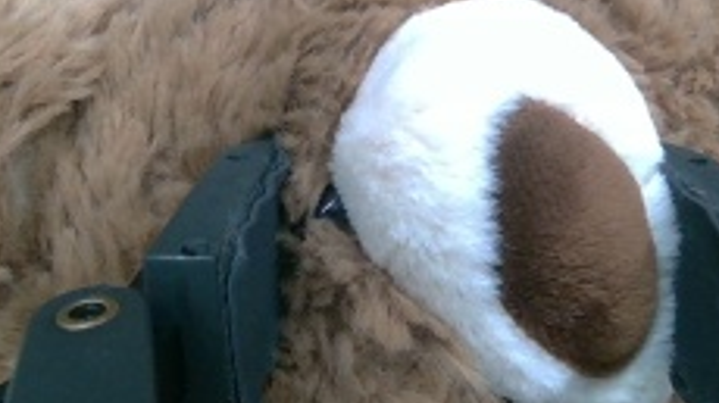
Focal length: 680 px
The real width of the dark brown nose is roughly 2 cm.
The real-world length of the dark brown nose comes to approximately 3 cm.
